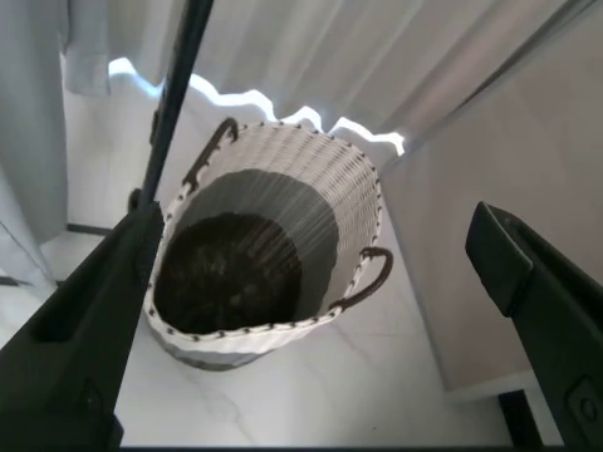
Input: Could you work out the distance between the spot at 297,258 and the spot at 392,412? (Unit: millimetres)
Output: It comes to 494 mm.
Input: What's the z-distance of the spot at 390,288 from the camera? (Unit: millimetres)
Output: The spot at 390,288 sits about 1286 mm away.
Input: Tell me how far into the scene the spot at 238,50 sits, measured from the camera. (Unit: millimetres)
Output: Close to 1213 mm.
